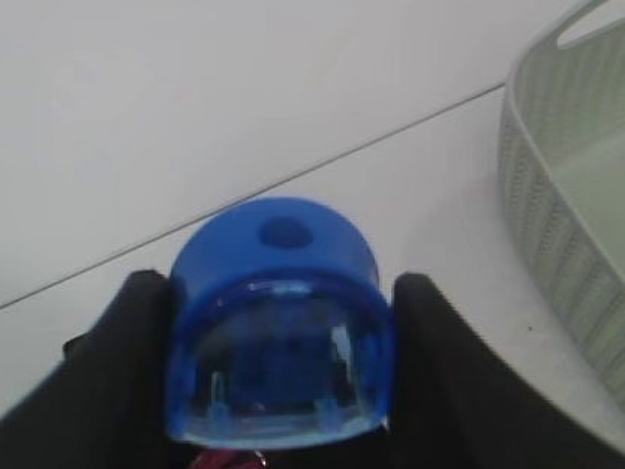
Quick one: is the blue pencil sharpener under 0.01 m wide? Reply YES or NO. NO
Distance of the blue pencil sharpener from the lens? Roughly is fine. 0.10 m
